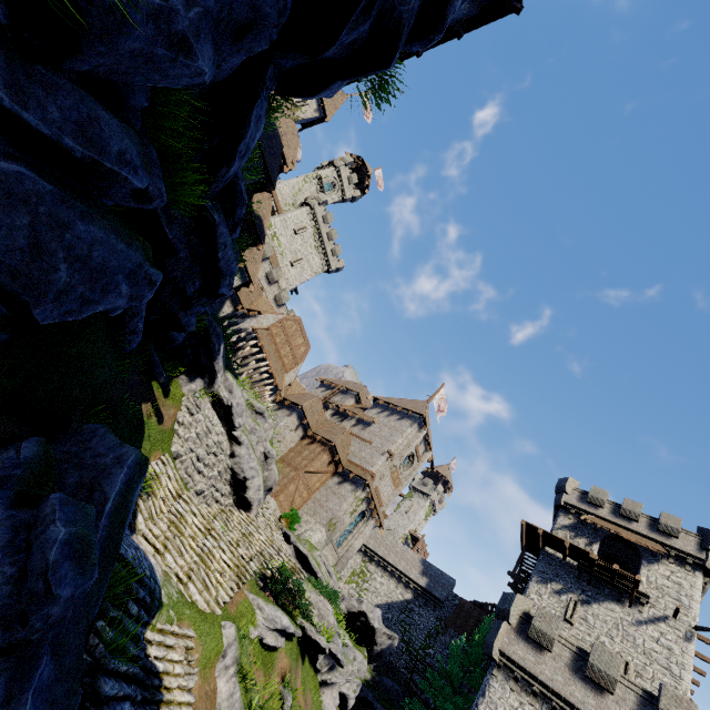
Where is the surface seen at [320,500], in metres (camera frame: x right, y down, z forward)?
(-2.95, 12.30, 29.92)

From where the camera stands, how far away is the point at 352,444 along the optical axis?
114 feet

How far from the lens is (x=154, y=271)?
6.39m

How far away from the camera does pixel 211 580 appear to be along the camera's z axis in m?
11.6

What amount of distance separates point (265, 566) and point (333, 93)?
17250 mm

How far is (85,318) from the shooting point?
7586mm

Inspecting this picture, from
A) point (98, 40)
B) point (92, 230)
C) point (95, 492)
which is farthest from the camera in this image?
point (95, 492)

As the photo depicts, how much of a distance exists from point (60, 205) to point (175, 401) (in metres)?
11.3

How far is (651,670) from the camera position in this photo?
23141 millimetres

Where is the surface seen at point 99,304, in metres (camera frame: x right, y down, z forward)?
(-4.05, -0.80, 5.63)

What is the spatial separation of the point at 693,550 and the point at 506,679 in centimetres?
1953

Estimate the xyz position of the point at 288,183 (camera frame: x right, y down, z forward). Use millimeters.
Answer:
(-9634, -25016, 51812)

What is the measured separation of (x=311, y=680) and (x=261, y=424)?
1219 cm

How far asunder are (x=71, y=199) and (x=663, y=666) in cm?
3763

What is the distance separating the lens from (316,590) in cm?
1681

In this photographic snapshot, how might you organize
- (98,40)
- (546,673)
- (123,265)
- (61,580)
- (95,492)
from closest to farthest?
(98,40) → (61,580) → (123,265) → (95,492) → (546,673)

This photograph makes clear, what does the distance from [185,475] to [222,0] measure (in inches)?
630

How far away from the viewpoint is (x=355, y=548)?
1221 inches

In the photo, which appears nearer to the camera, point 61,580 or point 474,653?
point 61,580

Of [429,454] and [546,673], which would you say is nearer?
[546,673]

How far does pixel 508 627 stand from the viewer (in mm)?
22078

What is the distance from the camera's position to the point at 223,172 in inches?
294

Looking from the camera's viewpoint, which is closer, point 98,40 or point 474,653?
point 98,40
